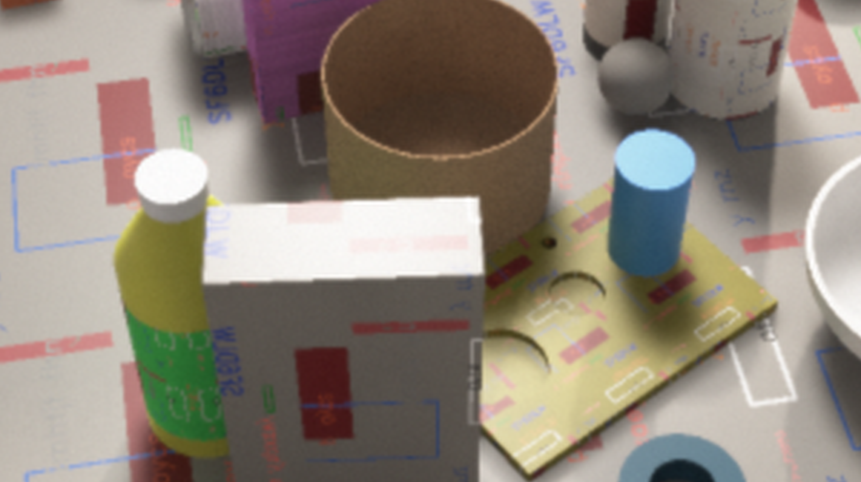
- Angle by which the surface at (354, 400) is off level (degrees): 90 degrees
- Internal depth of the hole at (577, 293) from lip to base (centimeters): 0.6 centimetres
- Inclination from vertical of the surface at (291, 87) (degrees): 0 degrees
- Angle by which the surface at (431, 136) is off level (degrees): 0 degrees
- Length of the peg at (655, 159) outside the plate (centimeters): 7.0 centimetres
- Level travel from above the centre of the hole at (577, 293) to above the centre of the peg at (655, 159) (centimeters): 4.8 centimetres
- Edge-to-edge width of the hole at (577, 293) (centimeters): 2.9 centimetres
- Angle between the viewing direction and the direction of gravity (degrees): 39 degrees
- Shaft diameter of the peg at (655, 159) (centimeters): 3.9 centimetres
